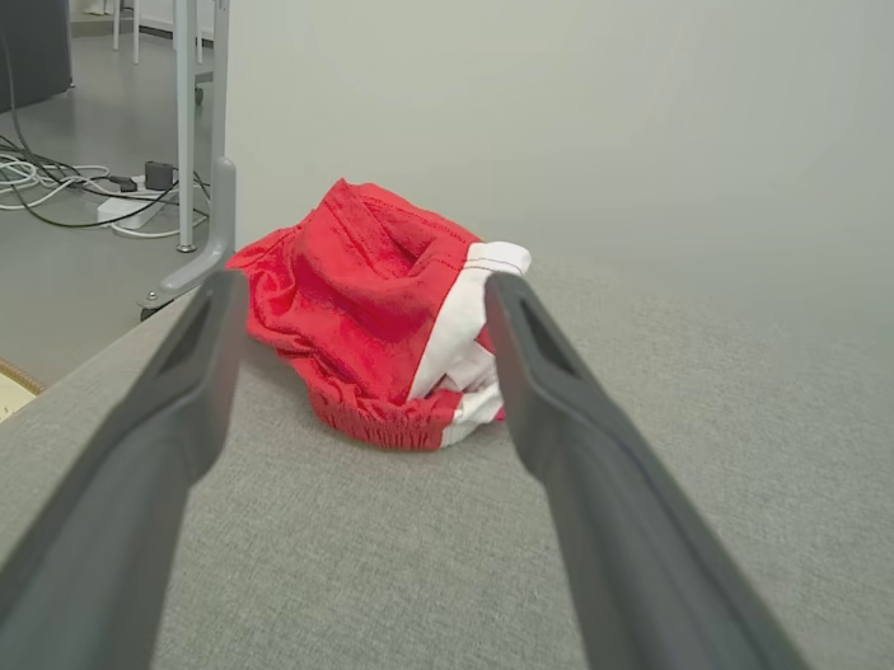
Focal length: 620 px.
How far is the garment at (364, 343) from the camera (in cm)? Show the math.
Actual size ≈ 12.1 cm
Opposite edges: (329, 426), (421, 209)
Size in the image = √((421 − 329)² + (426 − 209)²) = 236 px
Distance from the camera = focal length × actual size ÷ size in the image = 620 × 12.1 ÷ 236 = 31.8 cm
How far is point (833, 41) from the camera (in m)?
0.64
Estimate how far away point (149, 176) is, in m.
1.45
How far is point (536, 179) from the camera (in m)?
0.83
